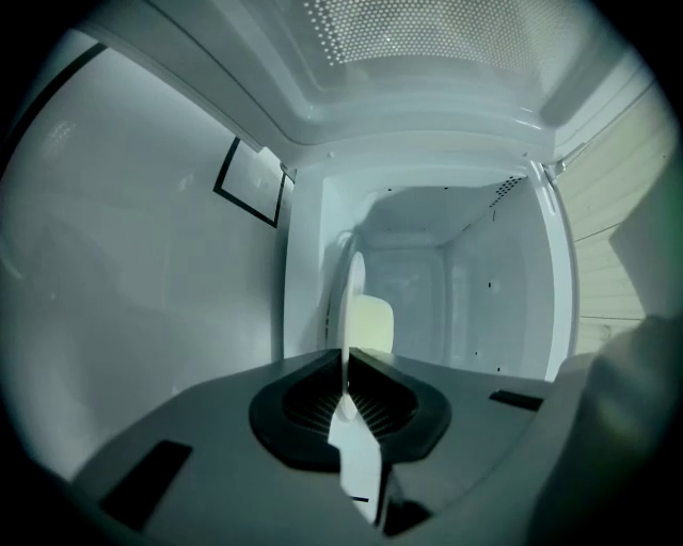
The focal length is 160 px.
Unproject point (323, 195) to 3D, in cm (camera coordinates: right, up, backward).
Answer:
(-1.7, 6.3, -12.9)

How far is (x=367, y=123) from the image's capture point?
0.258 feet

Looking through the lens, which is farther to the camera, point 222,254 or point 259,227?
point 259,227

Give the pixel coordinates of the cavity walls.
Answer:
(481, 287)

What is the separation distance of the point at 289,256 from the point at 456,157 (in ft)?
0.50

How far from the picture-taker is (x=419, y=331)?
309 millimetres

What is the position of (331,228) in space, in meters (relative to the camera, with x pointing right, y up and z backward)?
(-0.011, 0.038, -0.143)

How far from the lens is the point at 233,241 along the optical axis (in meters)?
0.10

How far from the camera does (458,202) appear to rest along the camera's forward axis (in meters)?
0.15

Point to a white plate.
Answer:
(351, 303)

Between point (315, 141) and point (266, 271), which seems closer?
point (315, 141)

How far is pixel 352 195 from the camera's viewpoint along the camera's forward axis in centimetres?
15.3

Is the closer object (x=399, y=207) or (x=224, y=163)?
(x=224, y=163)

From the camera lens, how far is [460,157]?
9.0cm

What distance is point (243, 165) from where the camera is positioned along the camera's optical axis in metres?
0.10

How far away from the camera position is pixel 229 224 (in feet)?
0.31

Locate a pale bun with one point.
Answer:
(371, 324)

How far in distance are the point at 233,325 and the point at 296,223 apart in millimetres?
91

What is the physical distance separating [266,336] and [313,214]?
4.26 inches

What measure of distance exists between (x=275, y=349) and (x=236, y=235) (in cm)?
10.1
